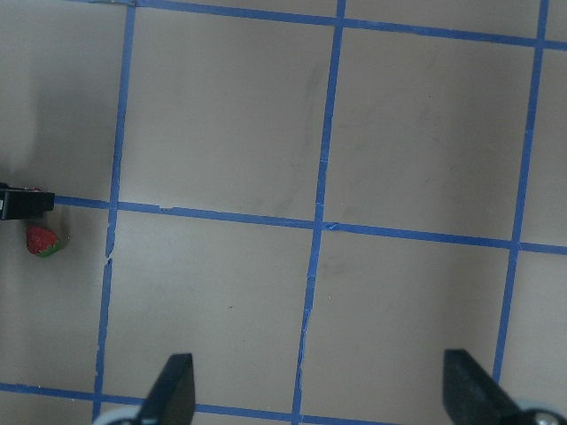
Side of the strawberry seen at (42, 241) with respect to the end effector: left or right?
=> My answer: left.
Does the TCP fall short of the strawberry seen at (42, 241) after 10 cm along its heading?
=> yes
